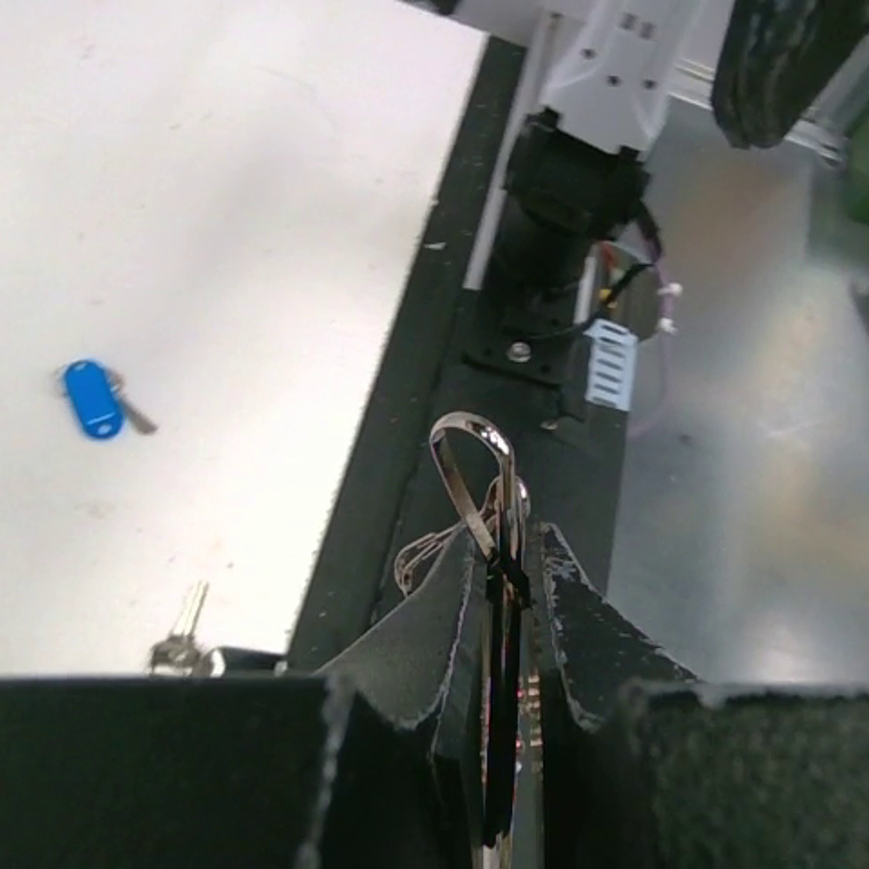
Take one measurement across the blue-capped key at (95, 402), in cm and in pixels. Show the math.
Physical size ≈ 4.7 cm
Endpoints: (77, 360), (110, 437)
Apparent size = √((110 − 77)² + (437 − 360)²) = 84 px
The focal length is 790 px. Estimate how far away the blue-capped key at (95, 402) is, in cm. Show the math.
Distance from the camera = focal length × physical size / apparent size = 790 × 4.7 / 84 = 44.2 cm
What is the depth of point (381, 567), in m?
0.438
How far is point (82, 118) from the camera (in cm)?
51.2
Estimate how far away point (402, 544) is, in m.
0.446
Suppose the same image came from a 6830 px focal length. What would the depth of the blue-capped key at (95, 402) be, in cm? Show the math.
Distance from the camera = focal length × physical size / apparent size = 6830 × 4.7 / 84 = 382.2 cm
